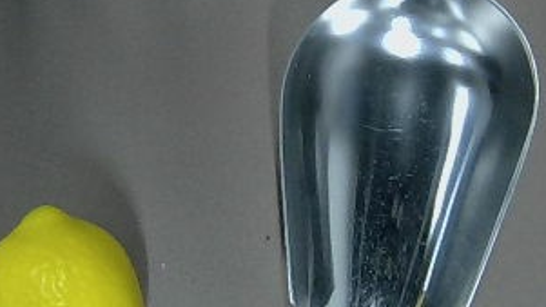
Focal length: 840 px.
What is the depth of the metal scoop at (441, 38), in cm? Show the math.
Actual span ≈ 7.8 cm
Opposite edges: (336, 3), (534, 69)
Span in pixels = √((534 - 336)² + (69 - 3)²) = 209 px
Distance = focal length × actual span / span in pixels = 840 × 7.8 / 209 = 31.3 cm
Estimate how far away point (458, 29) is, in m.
0.316
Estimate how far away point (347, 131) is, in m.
0.327
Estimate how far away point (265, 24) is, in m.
0.358
